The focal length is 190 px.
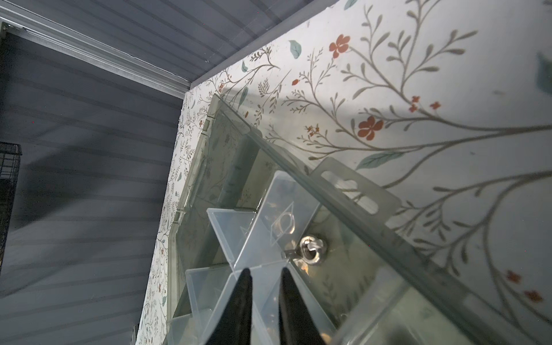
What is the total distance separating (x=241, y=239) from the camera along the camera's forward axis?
159 millimetres

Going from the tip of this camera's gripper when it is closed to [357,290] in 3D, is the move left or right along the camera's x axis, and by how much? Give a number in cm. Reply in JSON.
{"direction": "right", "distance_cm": 5.8}

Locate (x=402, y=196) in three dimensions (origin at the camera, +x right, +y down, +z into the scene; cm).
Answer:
(7.9, 1.5, 11.1)

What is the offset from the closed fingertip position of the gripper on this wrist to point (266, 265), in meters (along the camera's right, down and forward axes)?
(0.001, 0.017, 0.050)

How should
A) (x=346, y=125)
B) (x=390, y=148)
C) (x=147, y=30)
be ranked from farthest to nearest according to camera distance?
(x=147, y=30)
(x=346, y=125)
(x=390, y=148)

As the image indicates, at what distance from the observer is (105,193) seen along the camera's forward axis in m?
0.537

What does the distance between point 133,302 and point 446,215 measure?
2.695ft

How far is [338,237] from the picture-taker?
136 millimetres

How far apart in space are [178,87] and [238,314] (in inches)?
25.48

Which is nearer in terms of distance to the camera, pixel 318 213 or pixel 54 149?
pixel 318 213

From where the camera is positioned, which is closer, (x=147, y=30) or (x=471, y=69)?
(x=471, y=69)

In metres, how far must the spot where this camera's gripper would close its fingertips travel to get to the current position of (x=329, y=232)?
0.068

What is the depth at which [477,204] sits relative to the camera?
8.8cm

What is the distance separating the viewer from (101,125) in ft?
1.684

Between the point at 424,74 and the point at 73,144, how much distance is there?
0.689m

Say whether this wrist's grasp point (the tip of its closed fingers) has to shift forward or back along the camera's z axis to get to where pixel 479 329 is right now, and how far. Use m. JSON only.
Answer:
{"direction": "back", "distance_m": 0.041}

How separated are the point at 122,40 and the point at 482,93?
0.586 metres

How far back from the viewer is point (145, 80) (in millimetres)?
551

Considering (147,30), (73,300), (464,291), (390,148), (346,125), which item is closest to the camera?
(464,291)

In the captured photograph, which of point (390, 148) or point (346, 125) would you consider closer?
point (390, 148)

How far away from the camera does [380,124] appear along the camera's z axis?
0.126 metres

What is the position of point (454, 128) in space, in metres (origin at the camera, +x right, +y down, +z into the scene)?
(0.096, -0.019, 0.098)

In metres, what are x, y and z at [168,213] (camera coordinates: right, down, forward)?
(-0.249, 0.108, 0.494)

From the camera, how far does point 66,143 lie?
0.478 m

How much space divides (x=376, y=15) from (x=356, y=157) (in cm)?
9.8

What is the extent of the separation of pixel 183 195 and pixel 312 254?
312 millimetres

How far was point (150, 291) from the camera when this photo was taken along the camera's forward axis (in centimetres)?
51.5
